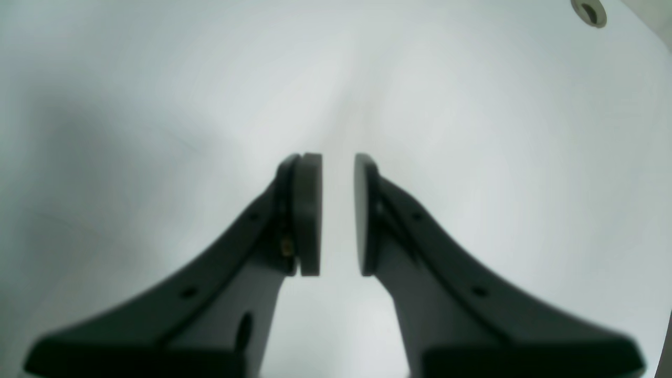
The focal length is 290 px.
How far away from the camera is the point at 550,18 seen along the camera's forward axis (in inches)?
14.83

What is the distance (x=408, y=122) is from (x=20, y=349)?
0.366 meters

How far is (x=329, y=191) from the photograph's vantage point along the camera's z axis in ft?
0.886

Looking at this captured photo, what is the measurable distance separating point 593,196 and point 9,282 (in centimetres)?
56.7

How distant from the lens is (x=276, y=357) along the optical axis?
23.7 centimetres

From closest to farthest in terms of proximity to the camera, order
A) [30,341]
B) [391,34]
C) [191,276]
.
1. [191,276]
2. [30,341]
3. [391,34]

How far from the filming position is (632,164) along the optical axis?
368mm

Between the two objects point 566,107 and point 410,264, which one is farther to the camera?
point 566,107

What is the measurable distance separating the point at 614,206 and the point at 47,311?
1.883ft

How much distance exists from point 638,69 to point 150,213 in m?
0.635

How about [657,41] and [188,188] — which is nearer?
[188,188]

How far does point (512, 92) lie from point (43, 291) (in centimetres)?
48.3

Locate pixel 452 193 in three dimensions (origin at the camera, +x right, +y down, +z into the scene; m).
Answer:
(0.121, 0.005, 0.299)

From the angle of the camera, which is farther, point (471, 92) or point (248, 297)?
point (471, 92)

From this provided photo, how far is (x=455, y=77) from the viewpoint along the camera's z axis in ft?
1.064

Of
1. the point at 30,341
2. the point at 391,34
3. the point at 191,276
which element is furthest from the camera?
the point at 391,34

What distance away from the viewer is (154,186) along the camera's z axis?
0.777ft

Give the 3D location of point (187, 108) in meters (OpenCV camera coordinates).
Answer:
(-0.131, -0.071, 0.253)

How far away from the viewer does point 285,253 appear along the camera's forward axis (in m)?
0.098

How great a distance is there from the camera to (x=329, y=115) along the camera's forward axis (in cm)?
28.2

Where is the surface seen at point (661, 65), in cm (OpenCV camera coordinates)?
(48.4, -18.4, 41.7)

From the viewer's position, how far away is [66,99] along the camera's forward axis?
23.2cm

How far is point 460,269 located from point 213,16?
12.24 inches
